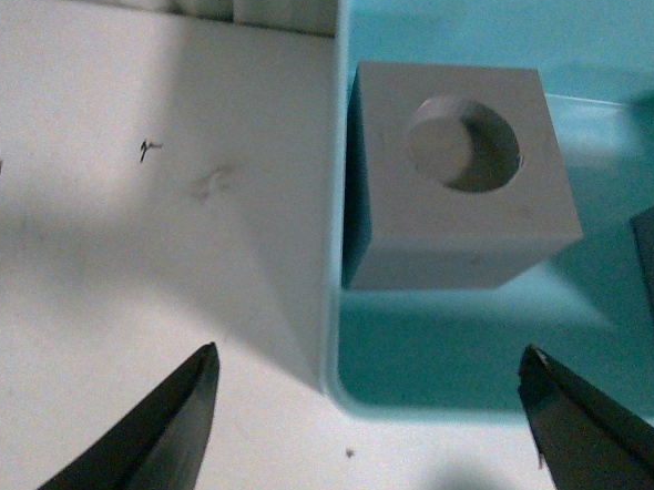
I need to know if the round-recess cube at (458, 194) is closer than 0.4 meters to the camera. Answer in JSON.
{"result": true}
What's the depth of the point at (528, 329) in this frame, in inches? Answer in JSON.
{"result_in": 10.0}
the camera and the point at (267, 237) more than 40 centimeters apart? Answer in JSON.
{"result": false}
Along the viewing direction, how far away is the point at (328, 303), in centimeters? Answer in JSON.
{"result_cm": 14.5}
